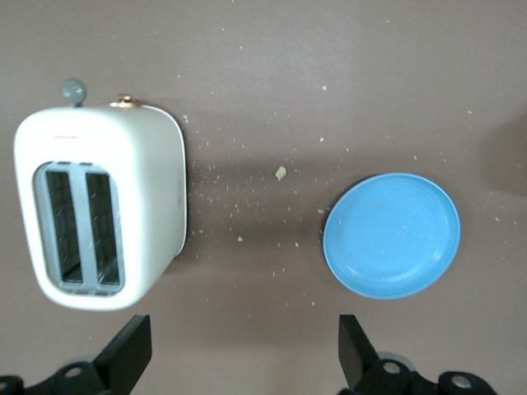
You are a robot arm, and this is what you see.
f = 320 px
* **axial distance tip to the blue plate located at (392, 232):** 31.8 centimeters
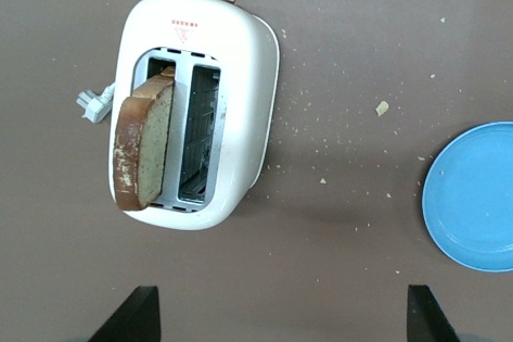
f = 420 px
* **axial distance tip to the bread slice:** 15.9 centimeters
